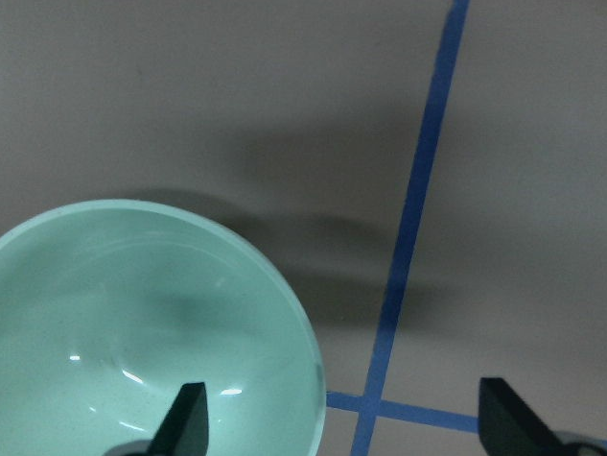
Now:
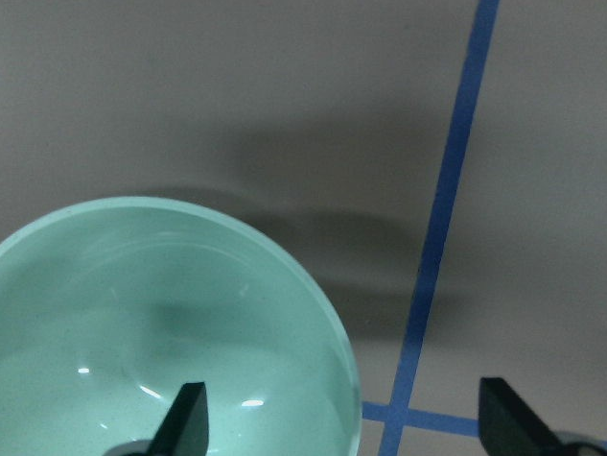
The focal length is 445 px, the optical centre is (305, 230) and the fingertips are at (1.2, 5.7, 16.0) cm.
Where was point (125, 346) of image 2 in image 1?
[114, 335]
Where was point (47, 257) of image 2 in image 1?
[40, 253]
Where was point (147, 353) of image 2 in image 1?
[134, 343]
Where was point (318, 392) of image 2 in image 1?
[292, 383]
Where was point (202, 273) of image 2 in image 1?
[186, 269]
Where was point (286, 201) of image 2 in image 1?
[267, 205]
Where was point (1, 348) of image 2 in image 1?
out of view
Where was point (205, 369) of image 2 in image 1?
[189, 359]
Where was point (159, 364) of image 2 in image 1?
[146, 353]
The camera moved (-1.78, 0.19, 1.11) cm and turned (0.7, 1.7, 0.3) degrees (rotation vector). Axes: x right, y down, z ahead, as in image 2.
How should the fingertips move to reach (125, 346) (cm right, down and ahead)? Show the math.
Match in image 1: (114, 335)
Lens distortion: small
Without the rotation = (114, 335) rotated by (-0.7, -1.7, -0.3) degrees = (98, 343)
Disparity in x = 98 - 125 = -27 px
Pixels from centre = 98 - 305 = -207 px
Depth = (focal length * move right - pixels from centre * move ahead) / disparity = (445 * (-1.78) - (-207) * 1.11) / (-27) = (-792.1 - (-229.77)) / (-27) = -562.33 / (-27) = 20.8 cm
Right of the camera = (x - centre x) * depth / focal length = (125 - 305) * 20.8 / 445 = -8.4 cm
Down from the camera = (y - centre y) * depth / focal length = (346 - 230) * 20.8 / 445 = 5.4 cm
From the fingertips = (right, down, depth) - fingertips = (-8.4, 5.4, 20.8) - (1.2, 5.7, 16.0) = (-9.6, -0.3, 4.8) cm
Between the fingers? no
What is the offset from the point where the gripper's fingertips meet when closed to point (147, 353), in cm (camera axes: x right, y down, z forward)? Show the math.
Match in image 1: (134, 343)
Lens distortion: small
Without the rotation = (134, 343) rotated by (-0.7, -1.7, -0.3) degrees = (119, 351)
Disparity in x = 119 - 147 = -28 px
Pixels from centre = 119 - 305 = -186 px
Depth = (focal length * move right - pixels from centre * move ahead) / disparity = (445 * (-1.78) - (-186) * 1.11) / (-28) = (-792.1 - (-206.46)) / (-28) = -585.64 / (-28) = 20.9 cm
Right of the camera = (x - centre x) * depth / focal length = (147 - 305) * 20.9 / 445 = -7.4 cm
Down from the camera = (y - centre y) * depth / focal length = (353 - 230) * 20.9 / 445 = 5.8 cm
From the fingertips = (right, down, depth) - fingertips = (-7.4, 5.8, 20.9) - (1.2, 5.7, 16.0) = (-8.6, 0.1, 4.9) cm
Between the fingers? no
